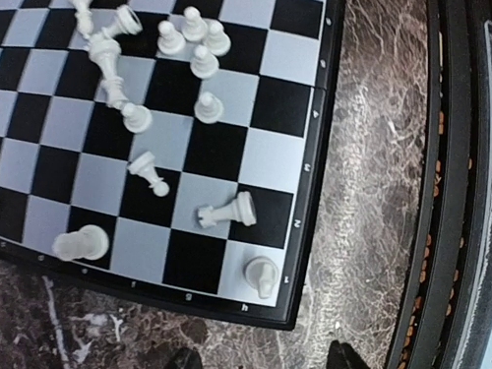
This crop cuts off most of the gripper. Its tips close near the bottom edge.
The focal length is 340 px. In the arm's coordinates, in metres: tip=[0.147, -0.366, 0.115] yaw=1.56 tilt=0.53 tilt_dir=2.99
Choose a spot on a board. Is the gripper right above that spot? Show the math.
Board: pixel (50, 151)
Where the gripper would land: (251, 297)
Error right in the image ≈ -0.121 m
Error up in the image ≈ 0.084 m
Image right, in the arm's axes = (cos(yaw), sin(yaw)) = (cos(1.56), sin(1.56)) = (0.011, 1.000)
Image up, in the arm's axes = (-sin(yaw), cos(yaw)) = (-1.000, 0.011)
Move = error right · image right + error up · image up = -0.121 · (0.011, 1.000) + 0.084 · (-1.000, 0.011) = (-0.085, -0.120) m
New position = tip + move = (0.147, -0.366) + (-0.085, -0.120) = (0.062, -0.486) m
Length of the move = √((-0.085)² + (-0.120)²) = 0.147 m
Lined up (within 0.02 m)? 0.147 ≥ 0.02, so no
